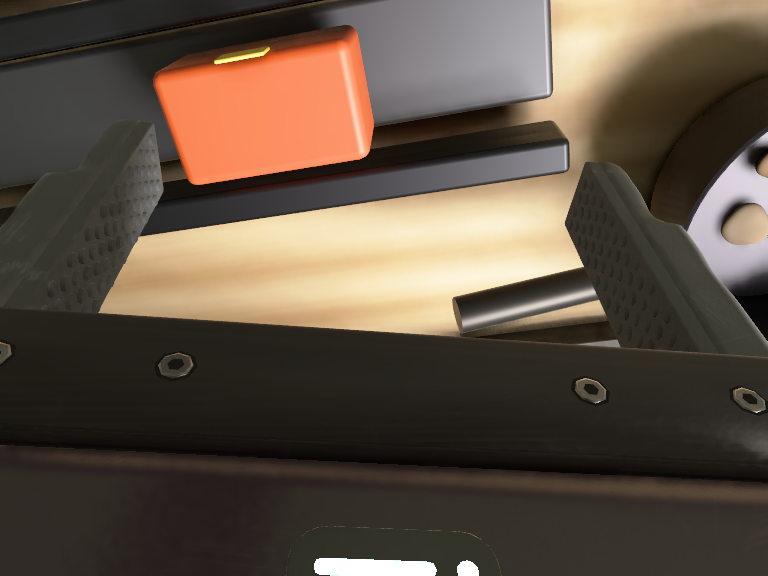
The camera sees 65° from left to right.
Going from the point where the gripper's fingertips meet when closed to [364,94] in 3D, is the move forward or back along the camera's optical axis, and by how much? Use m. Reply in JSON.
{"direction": "forward", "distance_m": 0.157}

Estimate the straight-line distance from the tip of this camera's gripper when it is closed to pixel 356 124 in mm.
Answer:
149

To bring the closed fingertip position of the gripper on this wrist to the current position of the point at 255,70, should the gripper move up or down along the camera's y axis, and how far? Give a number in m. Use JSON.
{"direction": "up", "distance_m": 0.074}

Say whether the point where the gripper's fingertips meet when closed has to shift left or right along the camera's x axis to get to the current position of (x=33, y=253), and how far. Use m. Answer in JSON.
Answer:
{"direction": "left", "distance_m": 0.057}

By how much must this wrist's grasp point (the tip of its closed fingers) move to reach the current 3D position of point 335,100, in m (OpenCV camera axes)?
(-0.020, -0.061, 0.133)

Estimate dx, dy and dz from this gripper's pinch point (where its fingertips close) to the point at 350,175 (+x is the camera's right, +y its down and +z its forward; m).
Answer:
(-0.016, -0.036, 0.190)

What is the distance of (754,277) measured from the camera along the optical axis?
1.454 ft

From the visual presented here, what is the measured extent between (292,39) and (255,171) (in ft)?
0.227

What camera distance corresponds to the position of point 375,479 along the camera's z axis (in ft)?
0.201

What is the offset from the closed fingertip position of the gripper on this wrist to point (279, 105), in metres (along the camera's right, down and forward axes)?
(-0.048, -0.060, 0.135)

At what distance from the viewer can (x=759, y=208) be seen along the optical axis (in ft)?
1.328

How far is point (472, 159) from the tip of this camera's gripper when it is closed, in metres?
0.195

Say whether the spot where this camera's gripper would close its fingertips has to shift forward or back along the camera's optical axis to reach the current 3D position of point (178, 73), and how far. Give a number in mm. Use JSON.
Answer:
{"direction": "forward", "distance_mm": 130}

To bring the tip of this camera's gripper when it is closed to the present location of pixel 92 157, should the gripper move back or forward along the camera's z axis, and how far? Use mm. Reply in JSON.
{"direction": "back", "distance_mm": 28}

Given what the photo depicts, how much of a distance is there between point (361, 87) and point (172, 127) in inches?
3.85

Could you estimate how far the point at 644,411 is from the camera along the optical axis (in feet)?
0.240

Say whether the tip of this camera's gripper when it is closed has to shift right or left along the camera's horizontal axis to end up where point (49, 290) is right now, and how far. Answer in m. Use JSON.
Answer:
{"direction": "left", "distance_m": 0.053}

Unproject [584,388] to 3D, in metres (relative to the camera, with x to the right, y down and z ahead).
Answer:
(0.025, 0.012, 0.075)

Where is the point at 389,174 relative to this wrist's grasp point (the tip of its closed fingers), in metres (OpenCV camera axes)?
(0.006, -0.036, 0.188)

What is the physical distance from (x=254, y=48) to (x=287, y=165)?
0.060m
